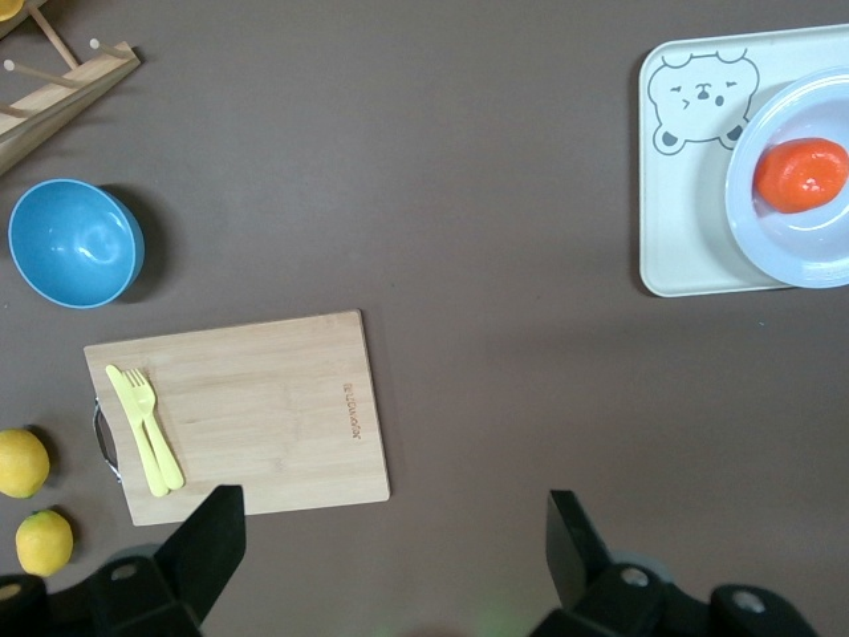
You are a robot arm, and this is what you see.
(1) If someone looked at this image through the back of the sheet, on which side of the lemon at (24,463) would they see the orange at (800,173), right or left?
Solution: left
(2) With the camera held level facing south, which way from centre lies the plate at (800,248), east or west?
Solution: west
(3) In Hebrew reading order, which of the orange at (800,173) or the lemon would be read last?
Solution: the lemon
(4) If someone looks at a mirrored copy of this photo, which side, left or right, should they search for the wooden cutting board at (267,410)?
Solution: right
(5) If a horizontal line sweeps down the photo from its top edge, which would it touch first, the lemon or the orange at (800,173)?
Solution: the orange
